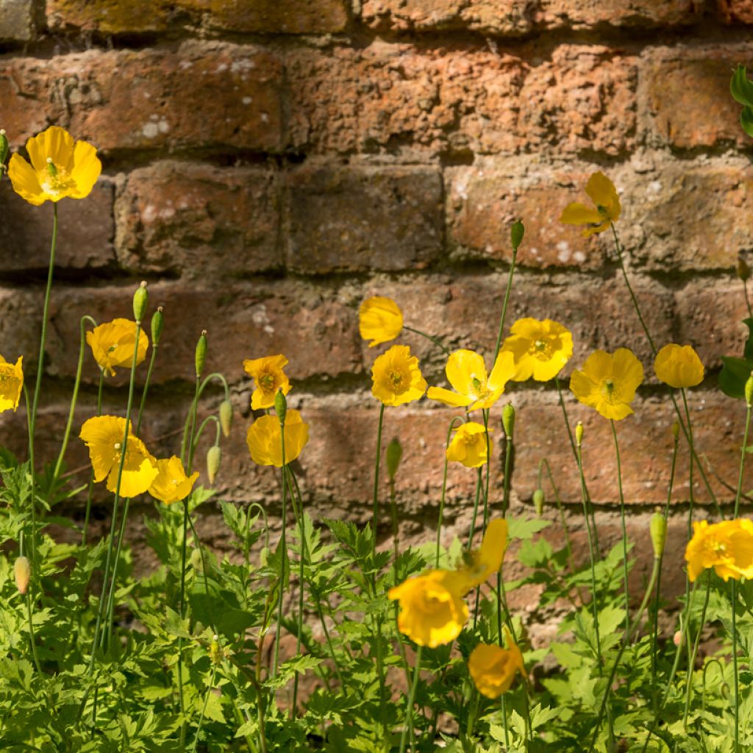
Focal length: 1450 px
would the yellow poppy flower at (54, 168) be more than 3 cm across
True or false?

true

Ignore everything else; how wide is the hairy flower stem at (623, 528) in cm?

It's about 0.2 cm across.

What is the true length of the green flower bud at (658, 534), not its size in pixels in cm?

It measures roughly 2.4 cm.

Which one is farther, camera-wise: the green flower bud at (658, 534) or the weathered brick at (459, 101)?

I'd go with the weathered brick.

